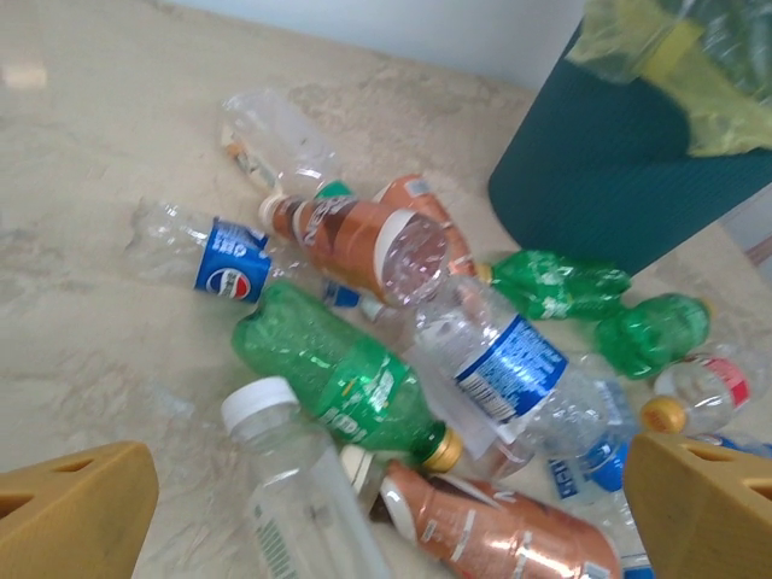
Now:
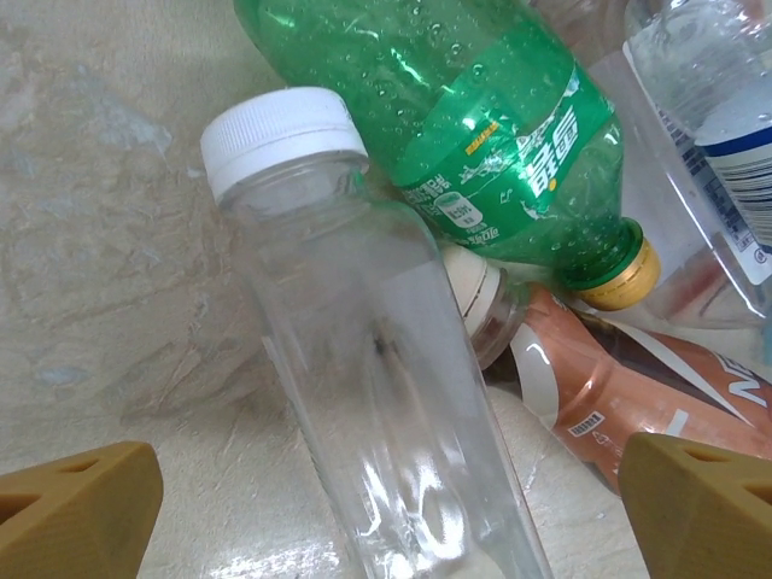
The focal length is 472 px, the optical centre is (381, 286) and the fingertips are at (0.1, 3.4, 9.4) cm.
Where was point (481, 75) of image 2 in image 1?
[344, 361]
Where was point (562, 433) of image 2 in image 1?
[421, 543]
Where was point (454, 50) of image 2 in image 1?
[331, 353]
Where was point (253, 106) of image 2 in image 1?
[247, 388]
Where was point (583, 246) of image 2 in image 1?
[412, 435]
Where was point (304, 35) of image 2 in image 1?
[266, 355]
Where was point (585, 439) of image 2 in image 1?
[432, 542]
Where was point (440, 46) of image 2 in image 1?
[325, 352]
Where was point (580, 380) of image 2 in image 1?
[419, 504]
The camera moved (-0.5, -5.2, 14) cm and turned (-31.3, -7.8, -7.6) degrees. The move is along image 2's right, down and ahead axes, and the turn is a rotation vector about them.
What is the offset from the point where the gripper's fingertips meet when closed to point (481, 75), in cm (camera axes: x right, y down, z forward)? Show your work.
Match in image 1: (344, 361)
Lens distortion: small
Without the rotation = (344, 361) rotated by (31.3, 7.8, 7.6) degrees = (418, 92)
Disparity in x = 418 - 481 = -63 px
Pixels from centre = 418 - 381 = 37 px
Depth = (focal length * move right - pixels from centre * move ahead) / disparity = (472 * (-0.5) - 37 * 14) / (-63) = (-236 - 518) / (-63) = -754 / (-63) = 12.0 cm
Right of the camera = (x - centre x) * depth / focal length = (481 - 381) * 12.0 / 472 = 2.5 cm
Down from the camera = (y - centre y) * depth / focal length = (75 - 286) * 12.0 / 472 = -5.4 cm
Offset = (right, down, depth) - fingertips = (2.5, -5.4, 12.0) - (0.1, 3.4, 9.4) = (2.4, -8.8, 2.6) cm
Between the fingers? no
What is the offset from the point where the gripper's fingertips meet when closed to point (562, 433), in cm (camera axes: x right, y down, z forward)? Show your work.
Match in image 1: (421, 543)
Lens distortion: small
Without the rotation = (421, 543) rotated by (31.3, 7.8, 7.6) degrees = (464, 272)
Disparity in y = 272 - 433 = -161 px
Pixels from centre = 272 - 286 = -14 px
Depth = (focal length * move down - pixels from centre * move ahead) / disparity = (472 * (-5.2) - (-14) * 14) / (-161) = (-2454.4 - (-196)) / (-161) = -2258.4 / (-161) = 14.0 cm
Right of the camera = (x - centre x) * depth / focal length = (562 - 381) * 14.0 / 472 = 5.4 cm
Down from the camera = (y - centre y) * depth / focal length = (433 - 286) * 14.0 / 472 = 4.4 cm
Offset = (right, down, depth) - fingertips = (5.4, 4.4, 14.0) - (0.1, 3.4, 9.4) = (5.3, 1.0, 4.6) cm
Between the fingers? no
